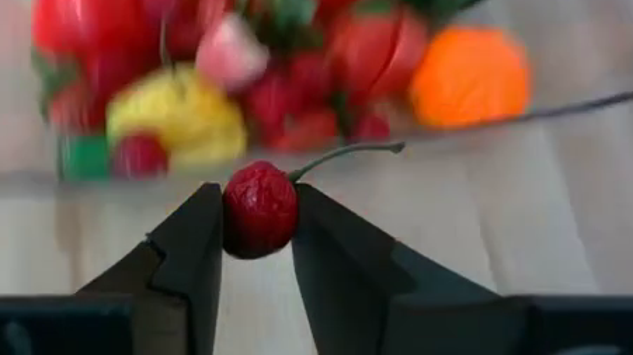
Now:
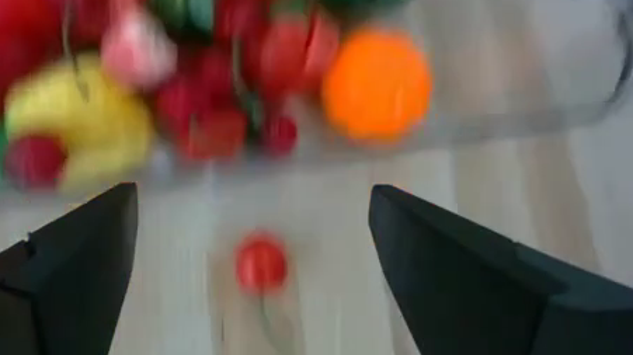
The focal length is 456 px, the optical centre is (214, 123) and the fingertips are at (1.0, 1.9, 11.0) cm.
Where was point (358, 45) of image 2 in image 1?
[448, 37]
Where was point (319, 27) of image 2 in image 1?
[406, 21]
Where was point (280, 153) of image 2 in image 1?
[375, 142]
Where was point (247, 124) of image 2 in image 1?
[338, 120]
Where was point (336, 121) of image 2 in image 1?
[429, 113]
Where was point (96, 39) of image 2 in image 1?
[191, 48]
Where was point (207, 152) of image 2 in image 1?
[301, 145]
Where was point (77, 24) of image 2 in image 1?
[173, 35]
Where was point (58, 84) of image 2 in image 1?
[156, 88]
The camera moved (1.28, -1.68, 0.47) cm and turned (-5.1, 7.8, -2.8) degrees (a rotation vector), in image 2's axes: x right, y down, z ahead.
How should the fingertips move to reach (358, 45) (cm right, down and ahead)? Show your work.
Same point in image 1: (448, 37)
Lens distortion: small
Without the rotation = (448, 37) rotated by (5.1, -7.8, 2.8) degrees = (383, 10)
Parallax in y = 10 - 45 = -35 px
Pixels from centre = 10 - 123 = -113 px
Depth = (focal length × move down - pixels from centre × move ahead) / parallax = (456 × (-1.68) - (-113) × 0.47) / (-35) = (-766.08 - (-53.11)) / (-35) = -712.97 / (-35) = 20.4 cm
Right of the camera = (x - centre x) × depth / focal length = (358 - 214) × 20.4 / 456 = 6.4 cm
Down from the camera = (y - centre y) × depth / focal length = (45 - 123) × 20.4 / 456 = -3.5 cm
From the fingertips = (right, down, depth) - fingertips = (6.4, -3.5, 20.4) - (1.0, 1.9, 11.0) = (5.4, -5.4, 9.4) cm
Would the fingertips close on that exact spot? no
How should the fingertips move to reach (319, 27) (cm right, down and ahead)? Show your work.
Same point in image 1: (406, 21)
Lens distortion: small
Without the rotation = (406, 21) rotated by (5.1, -7.8, 2.8) degrees = (345, -9)
Parallax in y = -9 - 27 = -36 px
Pixels from centre = -9 - 123 = -132 px
Depth = (focal length × move down - pixels from centre × move ahead) / parallax = (456 × (-1.68) - (-132) × 0.47) / (-36) = (-766.08 - (-62.04)) / (-36) = -704.04 / (-36) = 19.6 cm
Right of the camera = (x - centre x) × depth / focal length = (319 - 214) × 19.6 / 456 = 4.5 cm
Down from the camera = (y - centre y) × depth / focal length = (27 - 123) × 19.6 / 456 = -4.1 cm
From the fingertips = (right, down, depth) - fingertips = (4.5, -4.1, 19.6) - (1.0, 1.9, 11.0) = (3.5, -6.0, 8.6) cm
Would the fingertips close on that exact spot? no
